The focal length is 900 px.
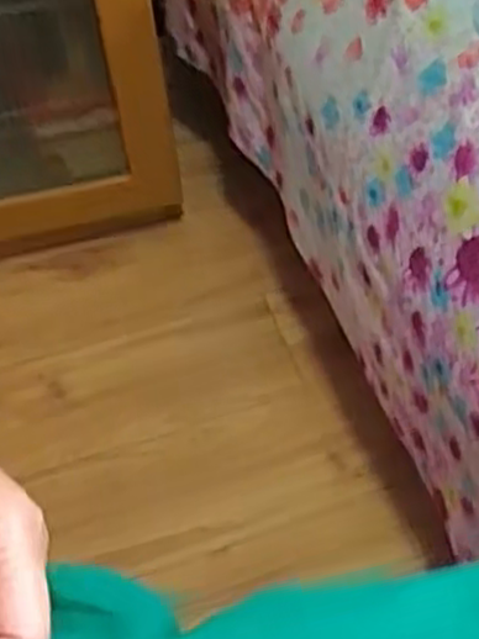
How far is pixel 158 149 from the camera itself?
122.8 cm

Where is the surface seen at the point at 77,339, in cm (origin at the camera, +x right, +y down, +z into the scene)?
(-19.9, 2.8, 115.1)

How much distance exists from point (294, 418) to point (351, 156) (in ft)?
1.147

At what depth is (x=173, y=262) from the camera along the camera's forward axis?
123.7cm

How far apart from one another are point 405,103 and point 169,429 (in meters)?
0.498

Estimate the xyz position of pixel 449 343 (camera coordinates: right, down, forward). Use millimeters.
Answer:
(166, 20, 694)

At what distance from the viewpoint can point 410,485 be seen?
3.212 ft

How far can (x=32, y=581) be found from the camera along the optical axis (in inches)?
12.02

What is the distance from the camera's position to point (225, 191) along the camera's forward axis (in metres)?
1.365

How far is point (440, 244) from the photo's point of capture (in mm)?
705

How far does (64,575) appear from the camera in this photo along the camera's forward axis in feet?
1.513

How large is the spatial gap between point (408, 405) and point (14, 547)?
556 mm

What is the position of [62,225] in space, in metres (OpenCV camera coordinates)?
(-0.229, -0.121, 1.232)

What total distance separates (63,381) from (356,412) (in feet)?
1.188

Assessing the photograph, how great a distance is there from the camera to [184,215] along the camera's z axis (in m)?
1.334

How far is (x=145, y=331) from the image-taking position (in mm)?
1158
